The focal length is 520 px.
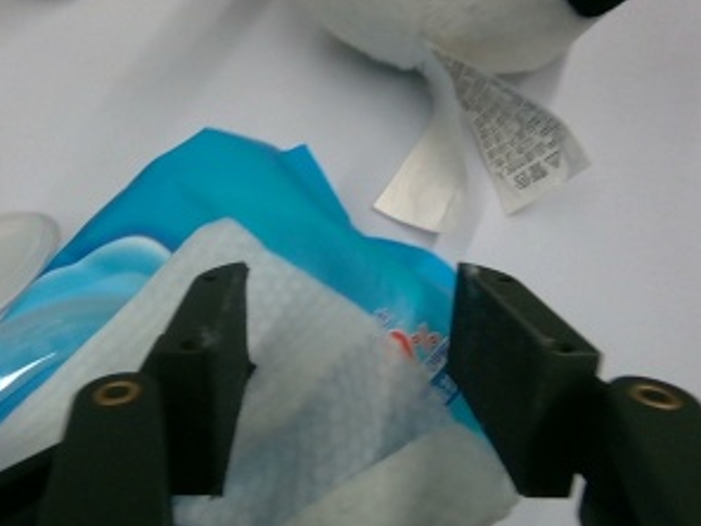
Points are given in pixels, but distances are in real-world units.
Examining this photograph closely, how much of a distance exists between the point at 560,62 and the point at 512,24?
0.067 meters

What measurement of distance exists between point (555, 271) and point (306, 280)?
125 mm

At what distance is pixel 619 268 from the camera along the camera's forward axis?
0.657 feet

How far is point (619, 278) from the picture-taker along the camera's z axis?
0.199 m

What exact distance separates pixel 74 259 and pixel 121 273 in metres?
0.014

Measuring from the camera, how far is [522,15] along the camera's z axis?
0.185 meters

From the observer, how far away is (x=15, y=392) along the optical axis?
3.94 inches

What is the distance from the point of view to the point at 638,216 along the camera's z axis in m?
0.210

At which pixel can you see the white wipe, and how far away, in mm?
(325, 385), 94 mm

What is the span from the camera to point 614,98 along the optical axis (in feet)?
0.774

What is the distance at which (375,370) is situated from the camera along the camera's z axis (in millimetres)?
95

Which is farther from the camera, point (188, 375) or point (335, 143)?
point (335, 143)

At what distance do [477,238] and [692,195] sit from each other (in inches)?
3.51

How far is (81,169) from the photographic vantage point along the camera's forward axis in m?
0.209

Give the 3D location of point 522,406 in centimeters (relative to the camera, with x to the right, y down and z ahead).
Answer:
(2.5, 2.1, 7.7)

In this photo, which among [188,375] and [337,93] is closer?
[188,375]

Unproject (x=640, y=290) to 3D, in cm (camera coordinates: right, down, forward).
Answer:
(10.5, 1.0, 19.7)
